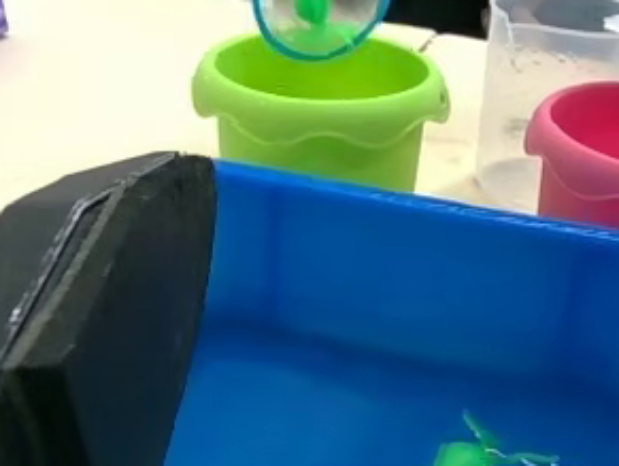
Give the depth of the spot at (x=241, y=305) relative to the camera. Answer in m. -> 0.325 meters
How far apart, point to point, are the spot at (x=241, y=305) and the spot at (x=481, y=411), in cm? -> 10.0 centimeters
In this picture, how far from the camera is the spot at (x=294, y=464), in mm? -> 263 millimeters
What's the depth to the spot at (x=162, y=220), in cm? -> 8.0 centimeters
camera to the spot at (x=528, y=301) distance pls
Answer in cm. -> 28.4 centimeters
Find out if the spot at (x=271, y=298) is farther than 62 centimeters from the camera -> No
